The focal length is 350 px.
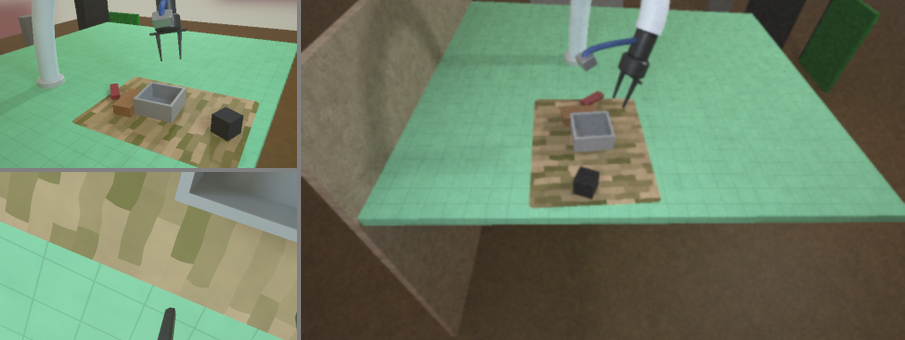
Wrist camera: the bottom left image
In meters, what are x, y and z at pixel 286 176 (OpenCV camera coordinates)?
(0.091, -0.053, 0.215)

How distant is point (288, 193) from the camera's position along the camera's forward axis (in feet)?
0.720

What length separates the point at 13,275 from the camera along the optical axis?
0.332 metres

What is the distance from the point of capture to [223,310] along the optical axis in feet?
0.917

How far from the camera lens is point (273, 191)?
0.222 m

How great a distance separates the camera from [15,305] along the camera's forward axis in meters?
0.348

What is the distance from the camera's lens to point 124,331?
1.056 feet

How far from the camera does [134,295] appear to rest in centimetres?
30.1

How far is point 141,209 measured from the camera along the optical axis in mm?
264

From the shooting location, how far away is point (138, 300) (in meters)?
0.302
